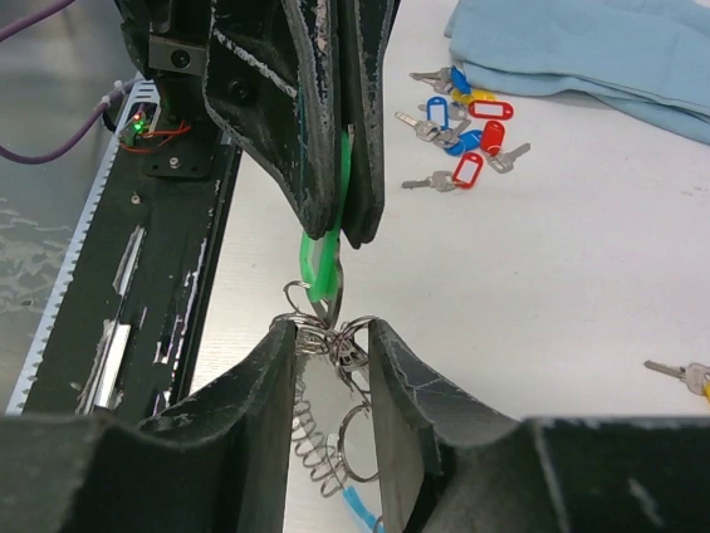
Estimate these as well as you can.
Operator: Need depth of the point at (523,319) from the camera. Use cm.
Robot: approximately 41.9 cm
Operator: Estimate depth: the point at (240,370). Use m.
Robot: approximately 0.101 m
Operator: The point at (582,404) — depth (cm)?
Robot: approximately 38.5 cm
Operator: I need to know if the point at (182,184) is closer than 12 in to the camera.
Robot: no
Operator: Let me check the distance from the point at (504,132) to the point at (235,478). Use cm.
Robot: approximately 52.1 cm
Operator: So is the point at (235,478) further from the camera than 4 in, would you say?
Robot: no
